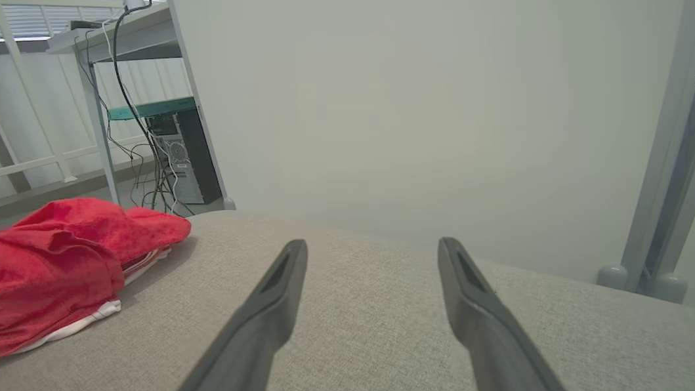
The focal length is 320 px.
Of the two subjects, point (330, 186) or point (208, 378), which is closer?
point (208, 378)

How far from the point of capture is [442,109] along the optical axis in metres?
0.541

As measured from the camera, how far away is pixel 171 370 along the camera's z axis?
0.214 m

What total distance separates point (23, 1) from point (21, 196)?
3.504 ft

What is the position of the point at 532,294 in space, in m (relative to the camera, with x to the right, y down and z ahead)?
(0.155, 0.082, 0.255)

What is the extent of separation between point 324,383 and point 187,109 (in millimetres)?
1612

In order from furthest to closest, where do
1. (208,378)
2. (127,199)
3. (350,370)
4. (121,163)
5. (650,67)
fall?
(121,163), (127,199), (650,67), (350,370), (208,378)

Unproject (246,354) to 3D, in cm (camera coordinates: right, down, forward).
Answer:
(-2.1, 3.3, 6.6)

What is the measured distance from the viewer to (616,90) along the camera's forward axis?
40.3 cm

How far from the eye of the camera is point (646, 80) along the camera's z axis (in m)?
0.382

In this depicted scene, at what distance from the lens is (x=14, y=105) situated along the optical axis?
6.166 ft

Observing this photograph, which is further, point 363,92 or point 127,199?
point 127,199

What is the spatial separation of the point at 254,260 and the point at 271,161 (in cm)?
49.9

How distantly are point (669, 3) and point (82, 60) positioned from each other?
1748mm

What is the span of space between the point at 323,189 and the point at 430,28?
391 millimetres

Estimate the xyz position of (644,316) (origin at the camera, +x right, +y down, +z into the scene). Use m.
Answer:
(0.225, 0.091, 0.220)

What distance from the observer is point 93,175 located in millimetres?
2162

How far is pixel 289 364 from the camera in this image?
0.673 ft

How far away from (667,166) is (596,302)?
0.301 m

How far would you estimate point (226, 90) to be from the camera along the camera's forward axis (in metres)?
0.817

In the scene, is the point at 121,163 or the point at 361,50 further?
the point at 121,163

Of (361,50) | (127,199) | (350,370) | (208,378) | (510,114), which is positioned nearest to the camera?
(208,378)

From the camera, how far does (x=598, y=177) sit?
443 mm
